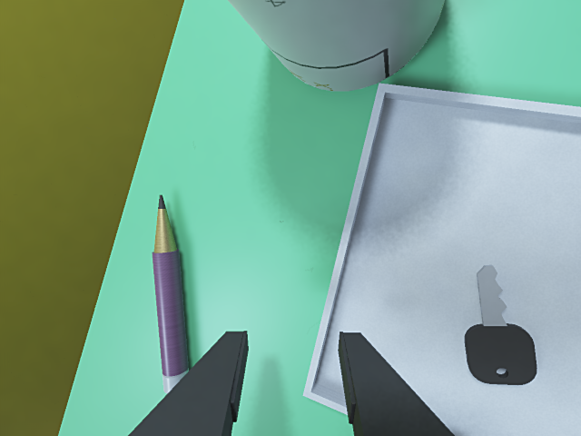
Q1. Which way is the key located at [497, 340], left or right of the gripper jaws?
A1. The key located at [497, 340]? right.

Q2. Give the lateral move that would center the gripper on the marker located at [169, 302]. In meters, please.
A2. Best guess: 0.065 meters left.

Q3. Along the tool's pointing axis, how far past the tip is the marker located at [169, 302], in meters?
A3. About 0.038 meters along the axis.

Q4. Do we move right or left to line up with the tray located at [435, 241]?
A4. Looks like right.

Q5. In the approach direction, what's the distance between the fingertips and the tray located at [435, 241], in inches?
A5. Roughly 0.9 inches.

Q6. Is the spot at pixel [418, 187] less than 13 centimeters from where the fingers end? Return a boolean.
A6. True

